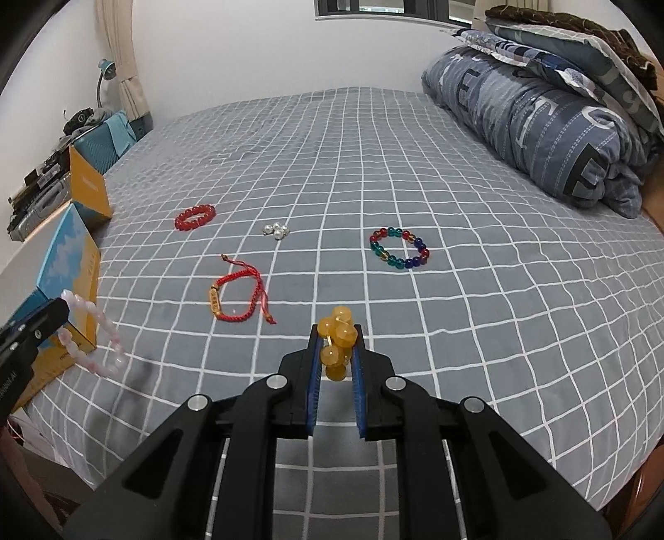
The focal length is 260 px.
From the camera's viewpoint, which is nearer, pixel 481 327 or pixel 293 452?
pixel 293 452

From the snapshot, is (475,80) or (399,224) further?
(475,80)

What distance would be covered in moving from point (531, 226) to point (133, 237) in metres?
0.653

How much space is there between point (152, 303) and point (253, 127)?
76.0 centimetres

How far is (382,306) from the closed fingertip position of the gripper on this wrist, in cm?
11.1

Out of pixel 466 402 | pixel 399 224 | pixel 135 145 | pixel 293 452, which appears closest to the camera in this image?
pixel 466 402

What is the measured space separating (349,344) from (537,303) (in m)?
0.238

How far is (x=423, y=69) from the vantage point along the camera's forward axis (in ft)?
2.714

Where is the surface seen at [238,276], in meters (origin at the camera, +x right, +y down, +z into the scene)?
(-0.109, 0.006, 0.263)

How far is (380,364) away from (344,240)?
0.737ft

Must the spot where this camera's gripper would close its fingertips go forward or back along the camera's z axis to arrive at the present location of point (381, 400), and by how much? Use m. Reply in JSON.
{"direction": "back", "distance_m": 0.060}

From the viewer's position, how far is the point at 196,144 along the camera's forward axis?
0.727 metres

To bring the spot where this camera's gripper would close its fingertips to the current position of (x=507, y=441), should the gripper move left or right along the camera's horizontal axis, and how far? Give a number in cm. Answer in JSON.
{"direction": "right", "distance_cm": 4.2}

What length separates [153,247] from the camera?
318 mm

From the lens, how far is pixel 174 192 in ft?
1.528

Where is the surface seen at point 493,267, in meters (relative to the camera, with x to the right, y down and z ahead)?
(0.177, -0.003, 0.254)

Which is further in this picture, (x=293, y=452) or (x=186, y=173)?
(x=186, y=173)

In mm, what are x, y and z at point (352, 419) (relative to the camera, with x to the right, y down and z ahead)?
(10, 108, 163)

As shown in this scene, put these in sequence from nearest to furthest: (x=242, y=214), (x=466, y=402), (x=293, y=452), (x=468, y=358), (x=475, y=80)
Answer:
(x=466, y=402), (x=293, y=452), (x=468, y=358), (x=242, y=214), (x=475, y=80)

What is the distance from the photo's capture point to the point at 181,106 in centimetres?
93.0

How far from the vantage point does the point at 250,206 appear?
0.378m

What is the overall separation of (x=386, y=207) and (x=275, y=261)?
17.4 centimetres

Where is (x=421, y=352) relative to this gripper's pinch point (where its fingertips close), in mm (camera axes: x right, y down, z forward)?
(68, 32, 70)

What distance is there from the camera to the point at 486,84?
0.471 meters

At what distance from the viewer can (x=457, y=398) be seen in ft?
0.546

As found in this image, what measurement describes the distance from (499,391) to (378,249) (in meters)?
0.192

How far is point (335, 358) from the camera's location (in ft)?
0.324
